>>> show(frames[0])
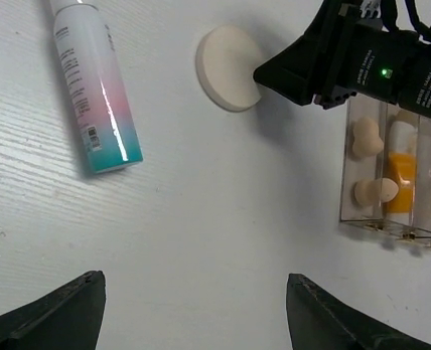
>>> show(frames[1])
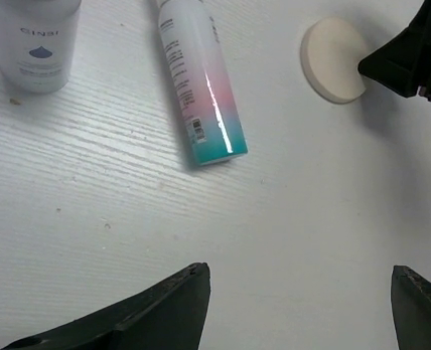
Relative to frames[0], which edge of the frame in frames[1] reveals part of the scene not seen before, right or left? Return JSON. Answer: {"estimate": "left"}
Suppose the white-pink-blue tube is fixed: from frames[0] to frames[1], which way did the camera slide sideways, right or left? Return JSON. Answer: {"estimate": "left"}
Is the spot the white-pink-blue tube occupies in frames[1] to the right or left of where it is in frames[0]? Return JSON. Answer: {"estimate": "right"}
